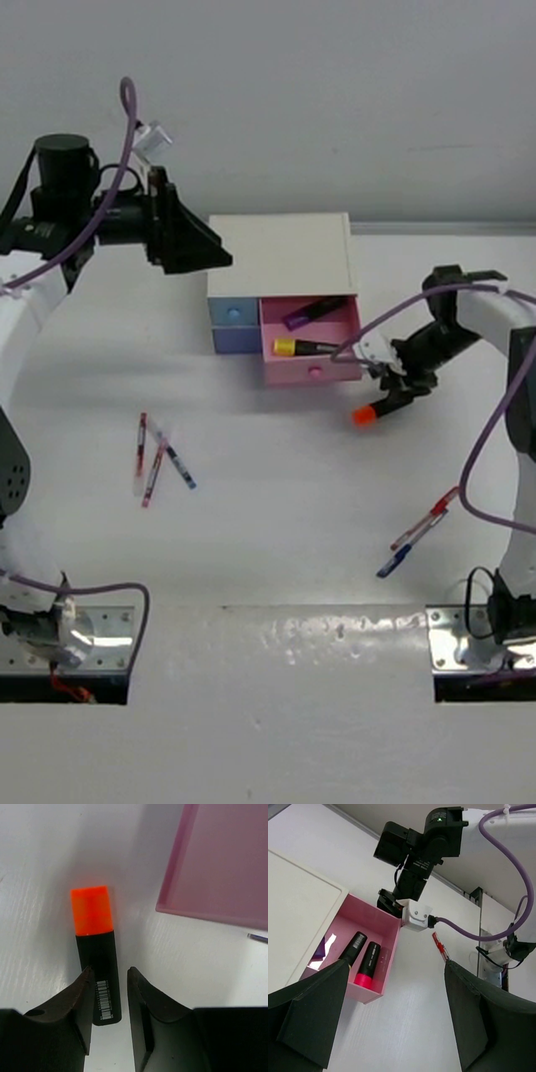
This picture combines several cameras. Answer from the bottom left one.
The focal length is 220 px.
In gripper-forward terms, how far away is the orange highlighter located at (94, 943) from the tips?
About 1.8 centimeters, forward only.

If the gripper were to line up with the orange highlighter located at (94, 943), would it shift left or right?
Looks like left.

